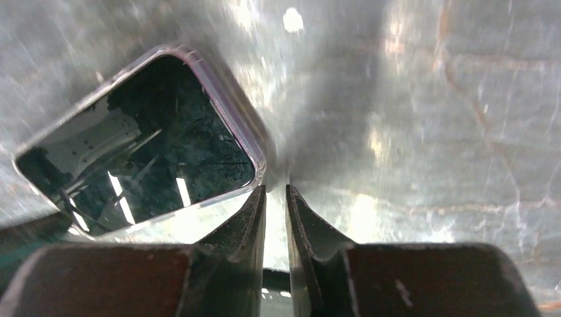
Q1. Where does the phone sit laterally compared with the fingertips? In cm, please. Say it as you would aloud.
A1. Left by six centimetres

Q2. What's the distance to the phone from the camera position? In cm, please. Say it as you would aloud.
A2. Fifteen centimetres

